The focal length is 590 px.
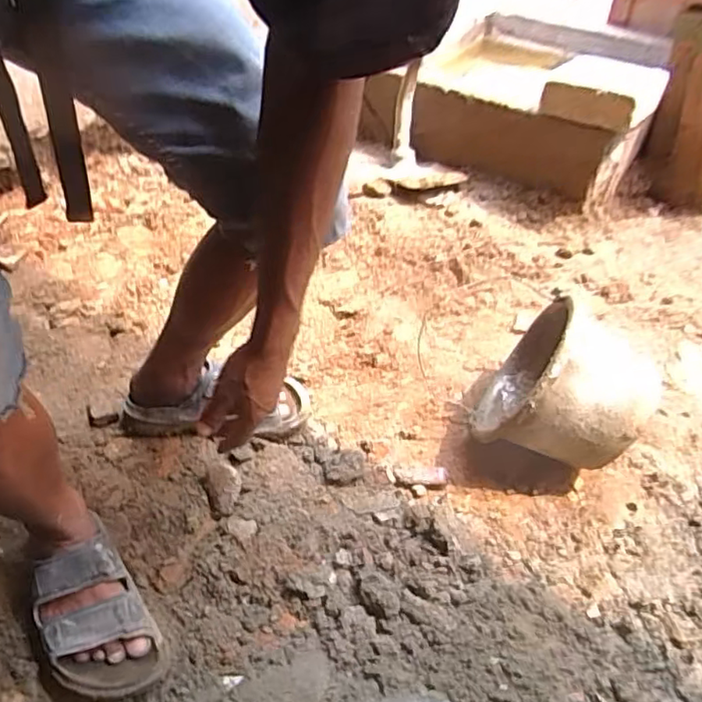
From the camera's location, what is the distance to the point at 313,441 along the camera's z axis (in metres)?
0.82

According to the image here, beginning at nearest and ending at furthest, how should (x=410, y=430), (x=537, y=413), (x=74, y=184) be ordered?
(x=74, y=184) < (x=537, y=413) < (x=410, y=430)

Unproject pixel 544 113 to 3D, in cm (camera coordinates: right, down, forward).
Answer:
(38.8, -48.1, 137.1)

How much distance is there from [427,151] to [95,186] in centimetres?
79.3

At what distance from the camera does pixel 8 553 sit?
64.5 cm

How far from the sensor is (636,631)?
669 mm

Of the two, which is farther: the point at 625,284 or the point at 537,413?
the point at 625,284

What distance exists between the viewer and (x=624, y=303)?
1.21 m

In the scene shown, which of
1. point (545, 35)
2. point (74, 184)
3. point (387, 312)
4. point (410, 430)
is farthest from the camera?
point (545, 35)

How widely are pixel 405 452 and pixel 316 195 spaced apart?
475mm

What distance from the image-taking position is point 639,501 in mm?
804

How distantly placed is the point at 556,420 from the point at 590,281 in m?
0.62

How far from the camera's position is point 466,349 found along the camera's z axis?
998 millimetres

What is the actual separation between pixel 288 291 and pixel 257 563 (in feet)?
1.15

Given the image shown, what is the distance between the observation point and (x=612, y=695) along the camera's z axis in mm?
616

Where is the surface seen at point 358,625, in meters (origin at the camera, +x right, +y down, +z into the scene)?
(0.005, 0.309, 0.628)

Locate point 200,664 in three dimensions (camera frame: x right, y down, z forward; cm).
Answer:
(-16.3, 33.5, 57.3)

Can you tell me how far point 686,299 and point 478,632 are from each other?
0.91 metres

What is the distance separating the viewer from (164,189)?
1.34 metres

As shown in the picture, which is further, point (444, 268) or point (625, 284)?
point (625, 284)

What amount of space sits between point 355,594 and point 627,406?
394mm

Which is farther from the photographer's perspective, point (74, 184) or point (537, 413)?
point (537, 413)

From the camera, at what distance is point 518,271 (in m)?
1.25
